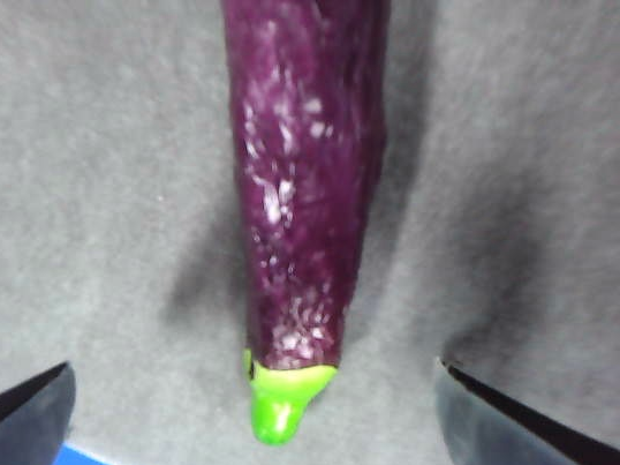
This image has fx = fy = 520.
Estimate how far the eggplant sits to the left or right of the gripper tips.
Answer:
right 0.9 cm
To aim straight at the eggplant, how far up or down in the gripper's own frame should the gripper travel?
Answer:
up 7.5 cm
